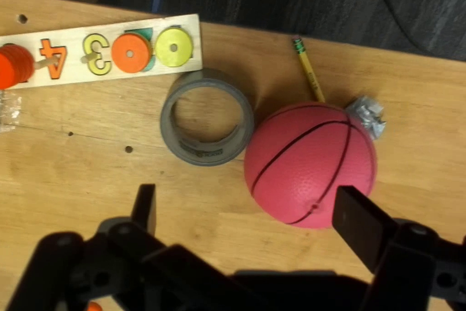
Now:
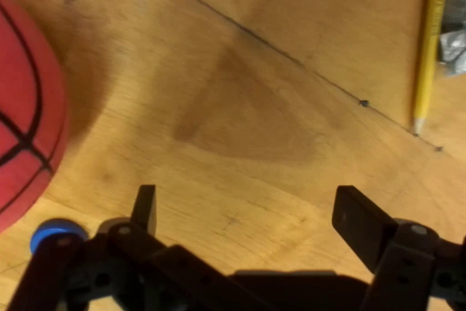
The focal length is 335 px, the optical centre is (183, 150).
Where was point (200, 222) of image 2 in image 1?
[250, 247]
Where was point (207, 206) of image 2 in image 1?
[251, 238]
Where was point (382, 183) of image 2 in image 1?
hidden
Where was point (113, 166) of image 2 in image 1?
[198, 231]
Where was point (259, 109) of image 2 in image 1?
hidden
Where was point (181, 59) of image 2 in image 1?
[213, 180]
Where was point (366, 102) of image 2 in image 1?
hidden
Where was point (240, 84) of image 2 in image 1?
hidden
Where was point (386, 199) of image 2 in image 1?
hidden
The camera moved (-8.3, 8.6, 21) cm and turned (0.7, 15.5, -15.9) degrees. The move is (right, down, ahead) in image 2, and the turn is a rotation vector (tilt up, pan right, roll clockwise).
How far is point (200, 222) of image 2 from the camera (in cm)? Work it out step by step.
Match in image 1: (250, 247)
Lens distortion: small
Corrected for the turn = (250, 247) rotated by (-0.7, -15.5, 15.9) degrees = (130, 253)
Parallax in x = 130 − 200 = -70 px
Pixels from centre = 130 − 183 = -53 px
Depth = (focal length × move right − pixels from centre × move ahead) ÷ parallax = (335 × (-8.3) − (-53) × 21) ÷ (-70) = (-2780.5 − (-1113)) ÷ (-70) = -1667.5 ÷ (-70) = 23.8 cm
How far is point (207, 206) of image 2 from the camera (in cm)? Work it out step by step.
Match in image 1: (251, 238)
Lens distortion: small
Corrected for the turn = (251, 238) rotated by (-0.7, -15.5, 15.9) degrees = (134, 244)
Parallax in x = 134 − 207 = -73 px
Pixels from centre = 134 − 183 = -49 px
Depth = (focal length × move right − pixels from centre × move ahead) ÷ parallax = (335 × (-8.3) − (-49) × 21) ÷ (-73) = (-2780.5 − (-1029)) ÷ (-73) = -1751.5 ÷ (-73) = 24.0 cm
